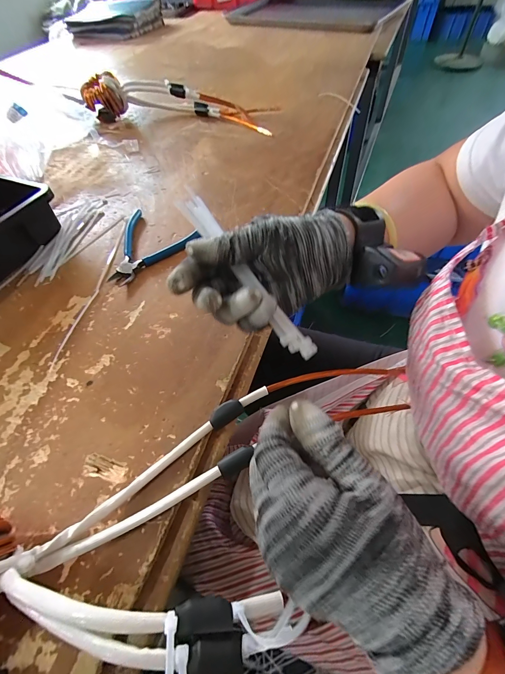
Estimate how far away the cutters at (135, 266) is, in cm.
40.8
